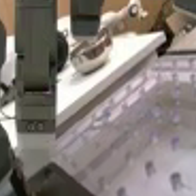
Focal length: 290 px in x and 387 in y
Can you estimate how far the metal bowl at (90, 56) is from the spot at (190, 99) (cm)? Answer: 48.8 cm
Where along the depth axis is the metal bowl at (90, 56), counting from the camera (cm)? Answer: 72.3 cm
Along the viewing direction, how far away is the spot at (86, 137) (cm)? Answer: 28.4 cm
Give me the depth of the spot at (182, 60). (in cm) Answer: 32.6 cm
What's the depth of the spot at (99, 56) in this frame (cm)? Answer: 72.6 cm
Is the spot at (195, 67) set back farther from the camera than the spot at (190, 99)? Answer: yes
